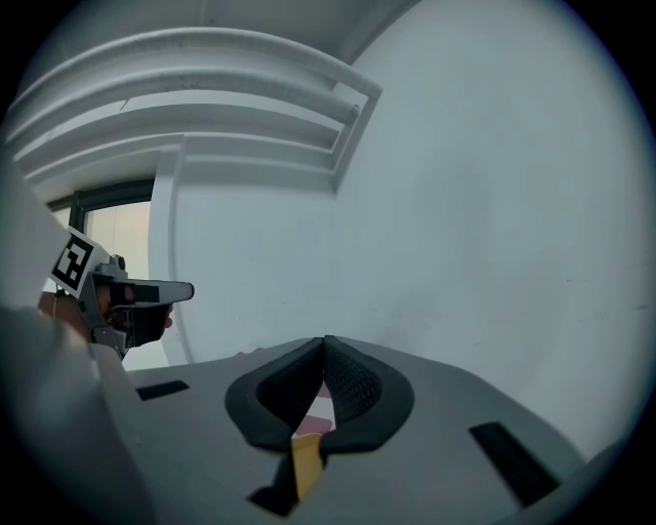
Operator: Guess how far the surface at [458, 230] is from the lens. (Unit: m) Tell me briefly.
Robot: I'd say 0.405 metres.
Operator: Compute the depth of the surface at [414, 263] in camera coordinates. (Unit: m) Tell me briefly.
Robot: Roughly 0.558 metres.
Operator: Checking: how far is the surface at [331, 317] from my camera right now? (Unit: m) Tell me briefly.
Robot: Roughly 0.944 metres from the viewpoint.
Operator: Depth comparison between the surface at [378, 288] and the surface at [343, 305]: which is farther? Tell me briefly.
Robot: The surface at [343, 305], it's more distant.
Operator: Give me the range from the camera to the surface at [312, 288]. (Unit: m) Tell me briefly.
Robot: It's about 0.891 metres away.
